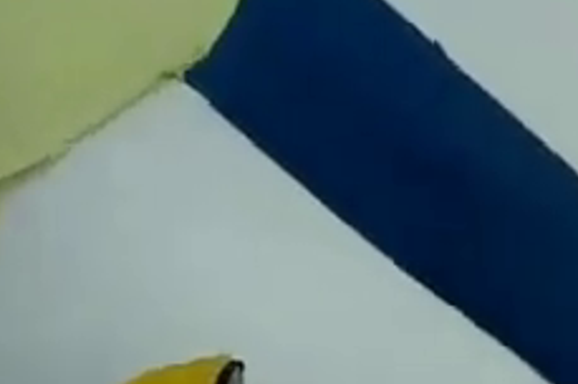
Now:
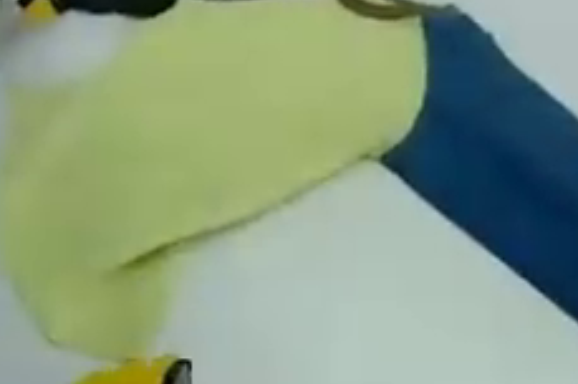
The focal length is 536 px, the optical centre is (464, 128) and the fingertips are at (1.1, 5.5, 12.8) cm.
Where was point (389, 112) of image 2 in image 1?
[203, 22]
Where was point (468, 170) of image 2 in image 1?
[278, 81]
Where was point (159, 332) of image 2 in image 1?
out of view
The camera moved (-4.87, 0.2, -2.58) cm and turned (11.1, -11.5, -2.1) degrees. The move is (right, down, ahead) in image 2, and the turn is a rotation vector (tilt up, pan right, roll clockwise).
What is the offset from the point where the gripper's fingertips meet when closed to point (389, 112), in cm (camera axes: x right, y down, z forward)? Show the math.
Match in image 1: (203, 22)
Lens distortion: too large to triangulate
Estimated depth ≈ 37.4 cm
Right of the camera = (x - centre x) · depth / focal length = (389 - 464) · 37.4 / 536 = -5.2 cm
Down from the camera = (y - centre y) · depth / focal length = (112 - 128) · 37.4 / 536 = -1.1 cm
From the fingertips = (right, down, depth) - fingertips = (-5.2, -1.1, 37.4) - (1.1, 5.5, 12.8) = (-6.3, -6.6, 24.6) cm
Between the fingers? no
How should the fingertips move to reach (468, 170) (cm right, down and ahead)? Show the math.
Match in image 1: (278, 81)
Lens distortion: too large to triangulate
Estimated depth ≈ 33.3 cm
Right of the camera = (x - centre x) · depth / focal length = (468 - 464) · 33.3 / 536 = 0.2 cm
Down from the camera = (y - centre y) · depth / focal length = (170 - 128) · 33.3 / 536 = 2.6 cm
From the fingertips = (right, down, depth) - fingertips = (0.2, 2.6, 33.3) - (1.1, 5.5, 12.8) = (-0.9, -2.9, 20.5) cm
Between the fingers? no
